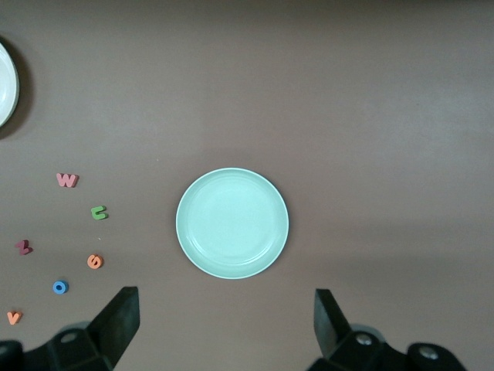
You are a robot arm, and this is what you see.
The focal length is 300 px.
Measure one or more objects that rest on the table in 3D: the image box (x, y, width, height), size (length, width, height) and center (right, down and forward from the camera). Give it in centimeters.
- turquoise plate: [176, 168, 113, 111], [19.5, 19.3, 1.8], [-2.6, 6.8, 53.9] cm

